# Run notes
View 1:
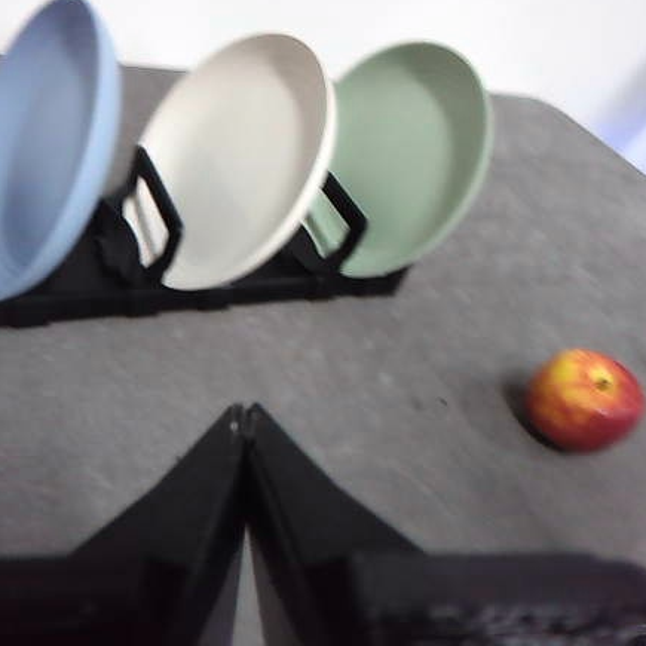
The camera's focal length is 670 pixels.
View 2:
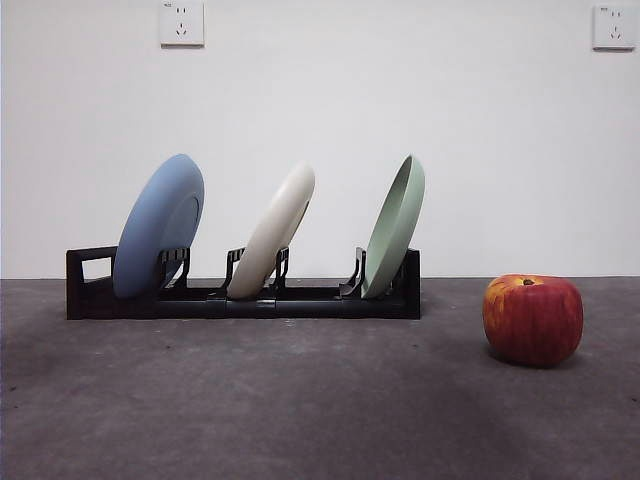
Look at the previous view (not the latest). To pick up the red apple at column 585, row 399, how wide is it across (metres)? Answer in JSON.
{"estimate_m": 0.078}
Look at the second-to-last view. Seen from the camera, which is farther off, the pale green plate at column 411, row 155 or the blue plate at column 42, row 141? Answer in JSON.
{"estimate": "pale green plate"}
